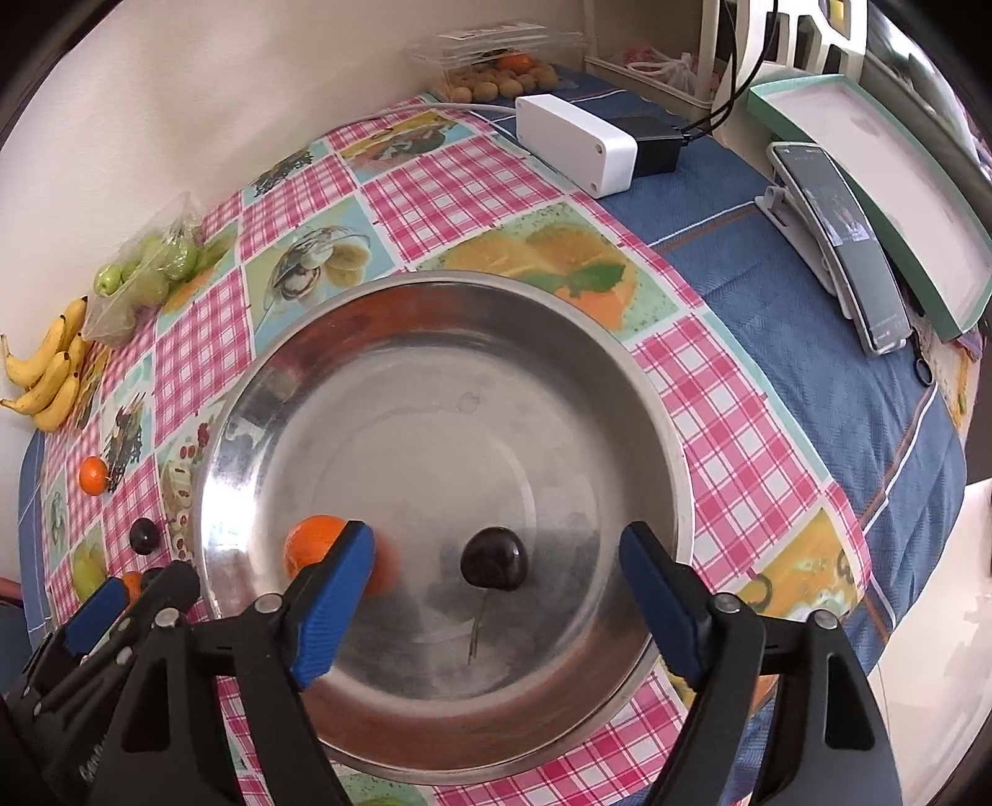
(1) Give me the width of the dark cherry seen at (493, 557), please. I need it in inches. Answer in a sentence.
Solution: Width-wise, the dark cherry seen at (493, 557) comes in at 1.0 in.
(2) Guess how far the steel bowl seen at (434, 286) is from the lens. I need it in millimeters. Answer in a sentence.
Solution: The steel bowl seen at (434, 286) sits 176 mm from the camera.
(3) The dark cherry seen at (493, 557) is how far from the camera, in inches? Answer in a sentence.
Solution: From the lens, the dark cherry seen at (493, 557) is about 5.5 in away.
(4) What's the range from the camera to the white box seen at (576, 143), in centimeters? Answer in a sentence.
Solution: The white box seen at (576, 143) lies at roughly 20.4 cm from the camera.
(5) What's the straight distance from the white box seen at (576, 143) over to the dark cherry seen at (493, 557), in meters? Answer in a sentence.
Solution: The vector from the white box seen at (576, 143) to the dark cherry seen at (493, 557) has a length of 0.259 m.
